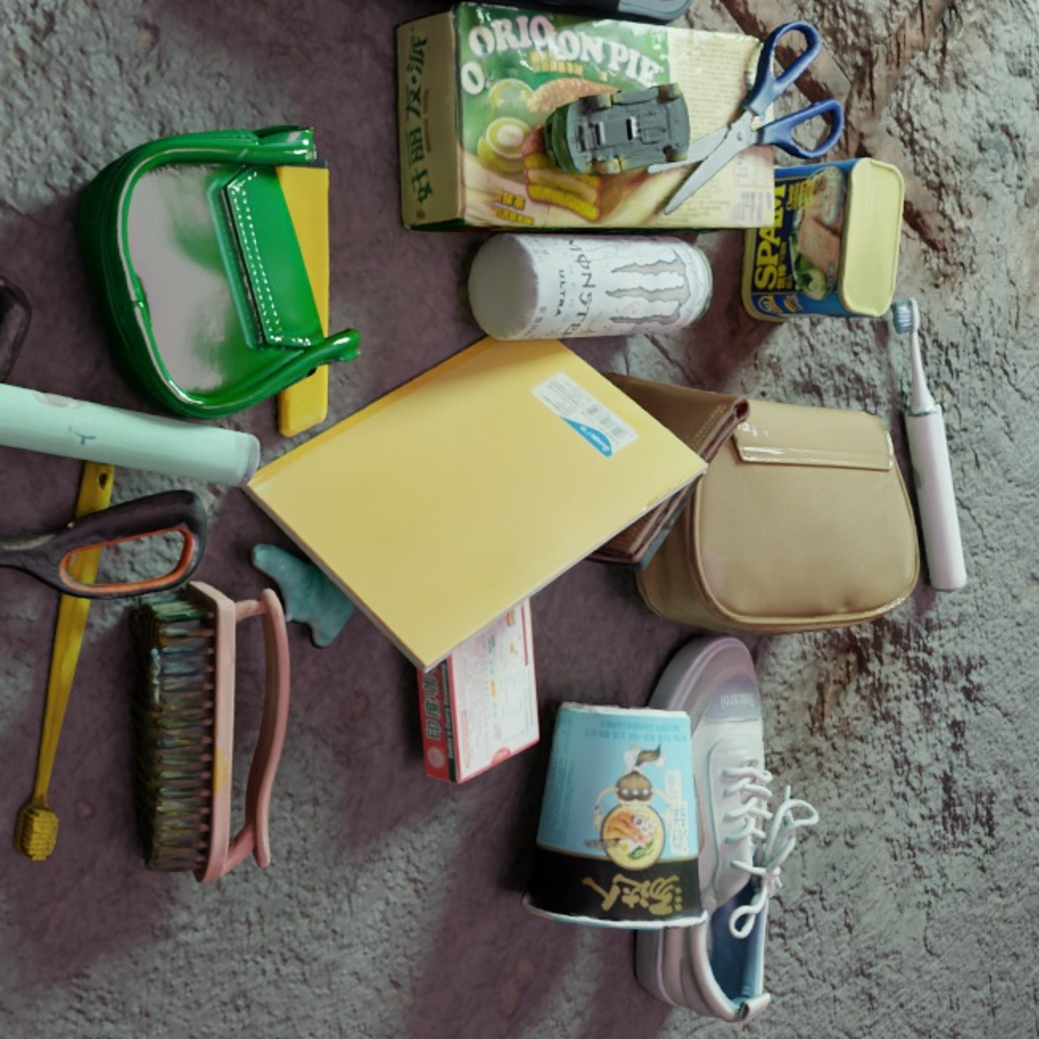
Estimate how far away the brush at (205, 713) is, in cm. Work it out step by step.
Opposite edges: (206, 584), (206, 882)
Real size across the view ≈ 14.6 cm
Apparent size = 882 - 584 = 298 px
Focal length ≈ 1460 px
Depth = focal length * real size / apparent size = 1460 * 14.6 / 298 = 71.5 cm
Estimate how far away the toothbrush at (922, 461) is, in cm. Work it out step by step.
Opposite edges: (906, 298), (950, 591)
Real size across the view ≈ 21.6 cm
Apparent size = sqrt((950 - 906)^2 + (591 - 298)^2) = 296 px
Depth = focal length * real size / apparent size = 1460 * 21.6 / 296 = 106.5 cm
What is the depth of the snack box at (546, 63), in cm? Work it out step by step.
Opposite edges: (398, 149), (775, 151)
Real size across the view ≈ 21.4 cm
Apparent size = sqrt((775 - 398)^2 + (151 - 149)^2) = 377 px
Depth = focal length * real size / apparent size = 1460 * 21.4 / 377 = 82.9 cm
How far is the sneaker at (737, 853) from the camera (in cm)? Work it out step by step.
Opposite edges: (740, 640), (715, 1017)
Real size across the view ≈ 23.8 cm
Apparent size = sqrt((740 - 715)^2 + (1017 - 640)^2) = 378 px
Depth = focal length * real size / apparent size = 1460 * 23.8 / 378 = 91.9 cm
